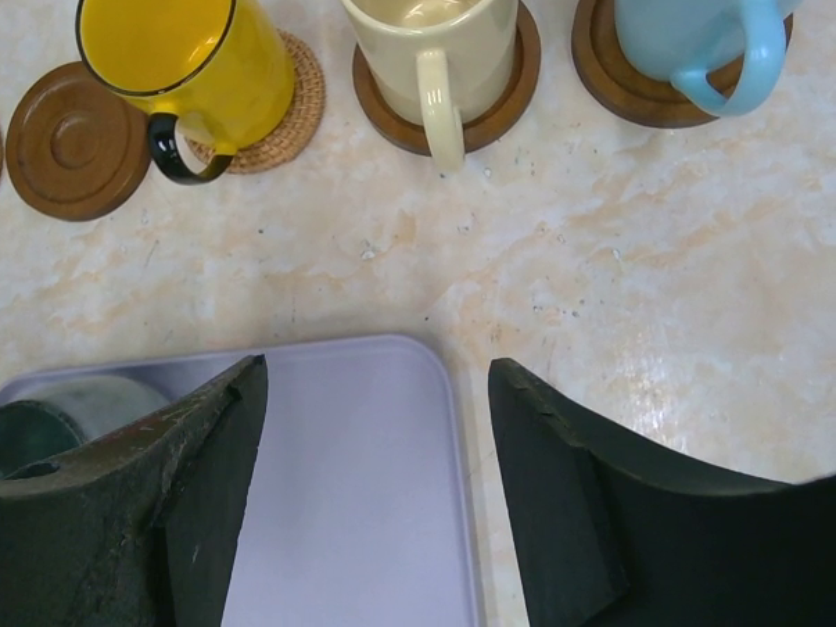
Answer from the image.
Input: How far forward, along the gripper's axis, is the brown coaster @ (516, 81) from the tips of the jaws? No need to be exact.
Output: 210 mm.
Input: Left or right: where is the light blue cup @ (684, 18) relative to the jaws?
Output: Right.
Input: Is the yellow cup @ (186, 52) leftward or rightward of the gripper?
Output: Left.
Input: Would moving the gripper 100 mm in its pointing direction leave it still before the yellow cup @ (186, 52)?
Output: Yes.
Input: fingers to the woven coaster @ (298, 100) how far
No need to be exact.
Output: 239 mm.
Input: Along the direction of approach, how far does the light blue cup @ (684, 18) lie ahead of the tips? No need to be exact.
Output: 153 mm.
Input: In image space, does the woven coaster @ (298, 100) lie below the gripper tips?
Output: No.
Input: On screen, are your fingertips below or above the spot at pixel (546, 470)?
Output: Above.
